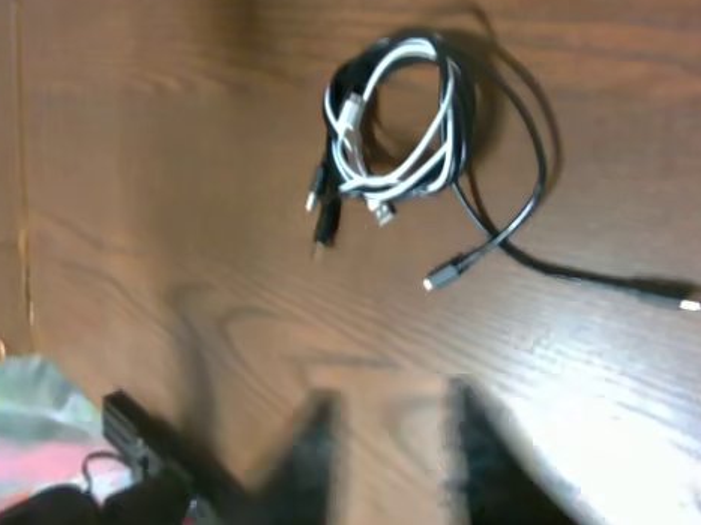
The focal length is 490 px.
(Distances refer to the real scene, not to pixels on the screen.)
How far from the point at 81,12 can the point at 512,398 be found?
66.6 centimetres

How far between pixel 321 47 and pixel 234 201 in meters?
0.16

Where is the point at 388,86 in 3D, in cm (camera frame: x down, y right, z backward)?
(-11.3, 2.4, -30.9)

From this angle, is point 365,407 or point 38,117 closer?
point 365,407

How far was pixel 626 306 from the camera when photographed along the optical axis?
0.743 feet

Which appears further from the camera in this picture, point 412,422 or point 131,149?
point 131,149

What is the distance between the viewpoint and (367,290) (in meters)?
0.34

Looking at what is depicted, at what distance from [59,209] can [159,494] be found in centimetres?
46.3

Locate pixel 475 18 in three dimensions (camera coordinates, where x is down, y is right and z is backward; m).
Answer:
(-0.135, 0.069, -0.263)

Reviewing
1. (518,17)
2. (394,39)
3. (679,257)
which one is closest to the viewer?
(679,257)

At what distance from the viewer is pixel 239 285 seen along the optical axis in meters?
0.45

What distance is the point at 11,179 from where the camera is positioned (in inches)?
32.99

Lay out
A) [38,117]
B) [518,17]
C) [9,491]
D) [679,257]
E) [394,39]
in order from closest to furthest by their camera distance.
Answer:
[679,257] → [518,17] → [394,39] → [38,117] → [9,491]

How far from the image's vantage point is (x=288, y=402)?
0.42 metres

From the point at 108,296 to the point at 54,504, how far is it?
0.889 feet

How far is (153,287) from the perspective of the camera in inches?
22.25

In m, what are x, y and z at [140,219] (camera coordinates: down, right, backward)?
(-0.049, -0.238, -0.569)

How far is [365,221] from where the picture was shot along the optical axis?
33.6 cm

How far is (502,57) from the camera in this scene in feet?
0.84

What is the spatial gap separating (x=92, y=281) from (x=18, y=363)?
0.39 m

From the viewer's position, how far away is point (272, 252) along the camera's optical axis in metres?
0.41

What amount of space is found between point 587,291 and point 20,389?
103.4 cm

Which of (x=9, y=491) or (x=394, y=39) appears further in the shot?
(x=9, y=491)
